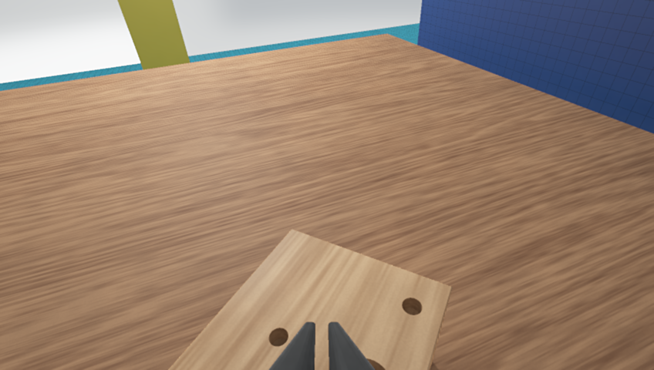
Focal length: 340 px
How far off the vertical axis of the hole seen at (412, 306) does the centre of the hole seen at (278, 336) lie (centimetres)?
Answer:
Approx. 5 cm.
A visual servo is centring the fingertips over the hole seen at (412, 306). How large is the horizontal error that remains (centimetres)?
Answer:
Approx. 4 cm.
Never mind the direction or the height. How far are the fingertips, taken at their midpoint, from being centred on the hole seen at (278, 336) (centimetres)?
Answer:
Approx. 2 cm.
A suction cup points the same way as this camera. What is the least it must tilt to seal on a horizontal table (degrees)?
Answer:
Approx. 54°.
